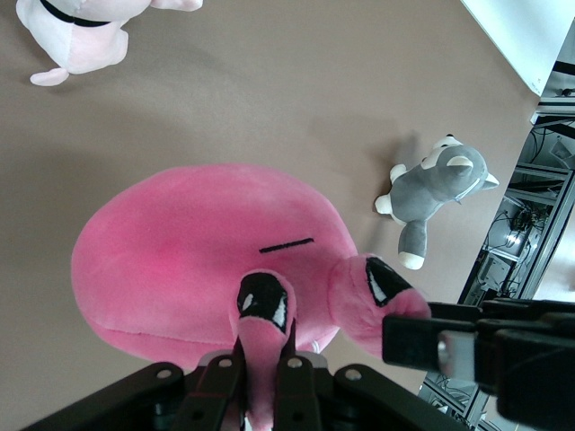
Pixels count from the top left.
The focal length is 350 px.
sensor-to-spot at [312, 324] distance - 17 cm
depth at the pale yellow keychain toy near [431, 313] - no pale yellow keychain toy in this image
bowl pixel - not in view
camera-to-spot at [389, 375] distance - 94 cm
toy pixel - [207, 250]
